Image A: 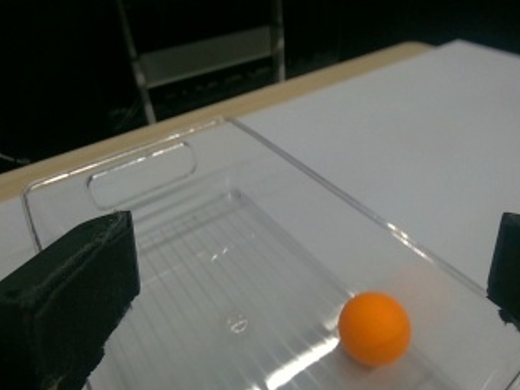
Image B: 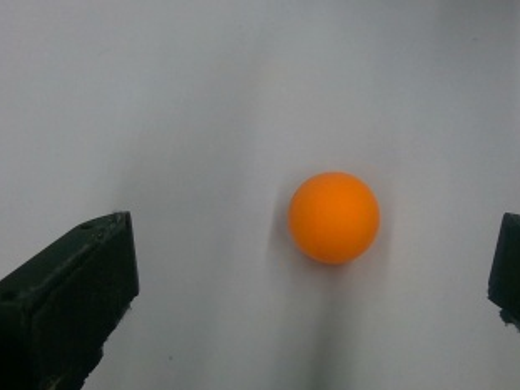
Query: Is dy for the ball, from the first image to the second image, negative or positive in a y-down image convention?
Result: negative
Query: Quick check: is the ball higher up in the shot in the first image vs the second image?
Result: no
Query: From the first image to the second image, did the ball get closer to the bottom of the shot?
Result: no
